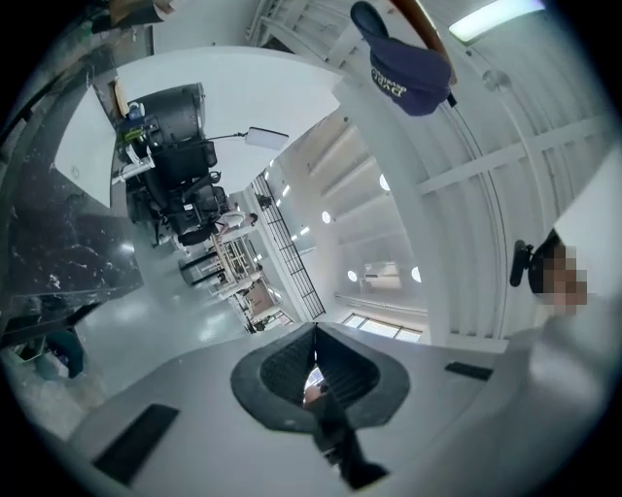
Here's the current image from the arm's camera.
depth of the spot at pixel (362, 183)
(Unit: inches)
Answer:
224.7 in
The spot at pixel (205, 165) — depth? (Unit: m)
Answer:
1.564 m
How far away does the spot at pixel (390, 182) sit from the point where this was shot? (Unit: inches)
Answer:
52.0 in
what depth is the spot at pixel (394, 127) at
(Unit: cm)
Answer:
113.8 cm
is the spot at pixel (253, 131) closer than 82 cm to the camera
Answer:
no
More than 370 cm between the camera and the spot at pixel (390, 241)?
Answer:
yes
